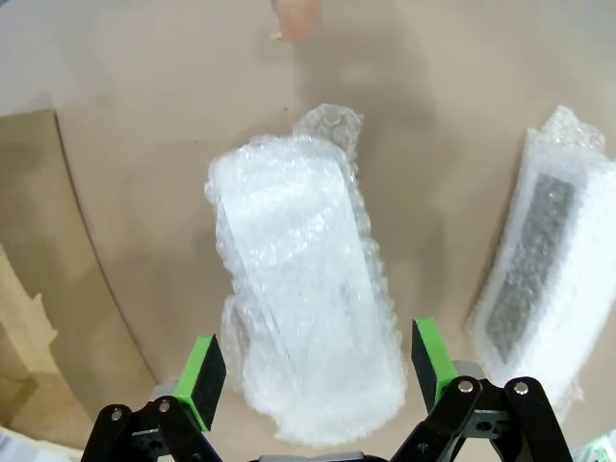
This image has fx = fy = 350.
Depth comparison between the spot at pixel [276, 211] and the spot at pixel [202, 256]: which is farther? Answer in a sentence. The spot at pixel [202, 256] is farther.
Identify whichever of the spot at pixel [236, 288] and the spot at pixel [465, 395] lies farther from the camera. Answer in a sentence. The spot at pixel [236, 288] is the farther one.
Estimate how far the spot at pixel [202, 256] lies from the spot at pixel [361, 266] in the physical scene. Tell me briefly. 12.6 cm
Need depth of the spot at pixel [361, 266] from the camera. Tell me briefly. 13.7 cm or so.
